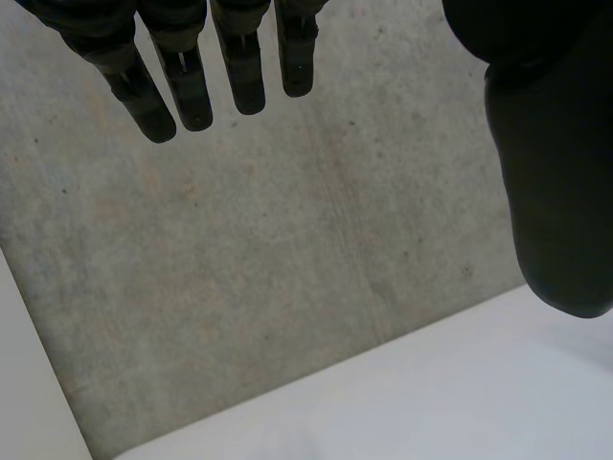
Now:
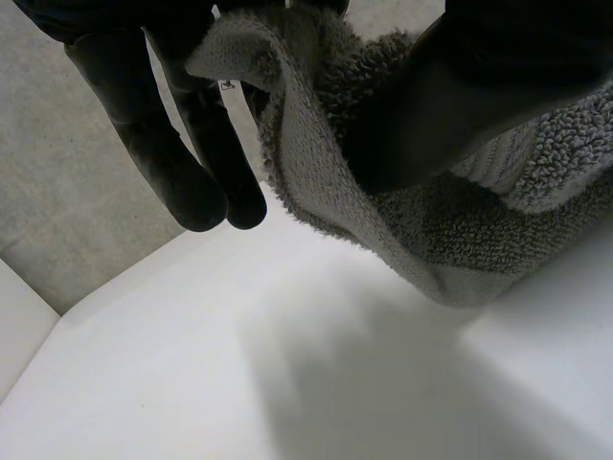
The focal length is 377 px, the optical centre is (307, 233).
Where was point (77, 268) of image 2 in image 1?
[127, 422]
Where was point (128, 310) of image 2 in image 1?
out of view
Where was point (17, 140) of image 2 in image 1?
[118, 303]
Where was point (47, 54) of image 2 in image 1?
[165, 240]
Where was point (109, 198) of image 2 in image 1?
[176, 364]
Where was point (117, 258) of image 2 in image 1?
[165, 419]
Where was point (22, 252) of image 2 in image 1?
[86, 398]
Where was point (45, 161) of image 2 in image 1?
[134, 323]
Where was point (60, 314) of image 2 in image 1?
out of view
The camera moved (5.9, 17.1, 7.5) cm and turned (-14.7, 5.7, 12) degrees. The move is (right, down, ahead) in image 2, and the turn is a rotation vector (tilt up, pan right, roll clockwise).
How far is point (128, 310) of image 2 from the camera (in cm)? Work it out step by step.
In image 1: out of view, so can't triangulate
Depth by eye ≈ 48.9 cm
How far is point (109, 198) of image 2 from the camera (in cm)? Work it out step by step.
In image 1: (176, 364)
Lens distortion: small
With the camera's turn undone = (176, 364) rotated by (14.7, -5.7, -12) degrees = (162, 293)
Disparity in y = 293 - 198 = 95 px
Pixels from centre = 293 - 233 = 60 px
Depth = (focal length × move down - pixels from centre × move ahead) / disparity = (377 × 17.1 - 60 × 7.5) / 95 = (6446.7 - 450) / 95 = 5996.7 / 95 = 63.1 cm
